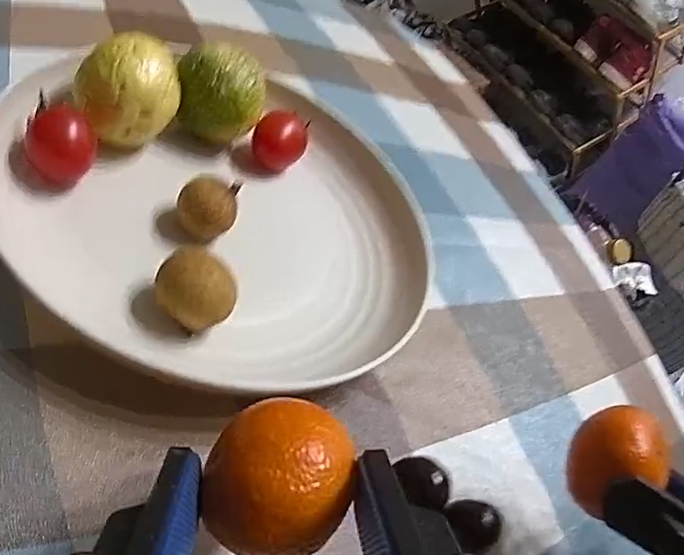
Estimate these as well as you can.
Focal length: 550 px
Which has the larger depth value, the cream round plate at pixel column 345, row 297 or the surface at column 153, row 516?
The cream round plate at pixel column 345, row 297.
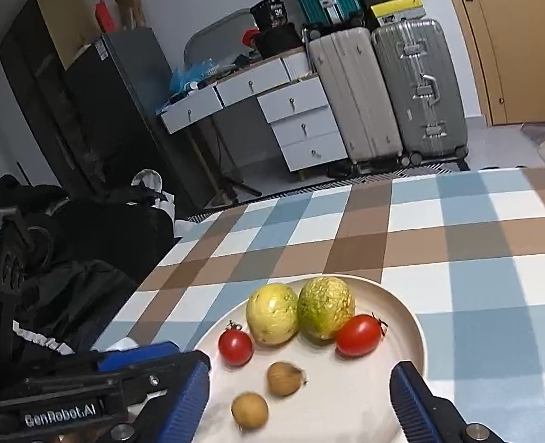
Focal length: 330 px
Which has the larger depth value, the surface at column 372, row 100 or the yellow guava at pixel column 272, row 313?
The surface at column 372, row 100.
